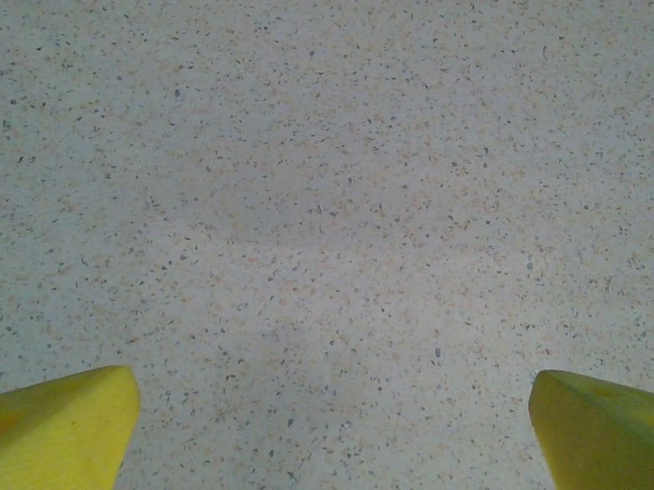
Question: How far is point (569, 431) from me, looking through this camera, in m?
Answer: 0.078

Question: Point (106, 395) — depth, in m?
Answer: 0.082

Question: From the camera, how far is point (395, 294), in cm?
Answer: 24.4

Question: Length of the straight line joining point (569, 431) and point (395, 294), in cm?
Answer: 16.6

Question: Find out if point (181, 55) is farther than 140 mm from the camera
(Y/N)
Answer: Y

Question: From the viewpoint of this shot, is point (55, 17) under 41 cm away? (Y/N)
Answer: Y

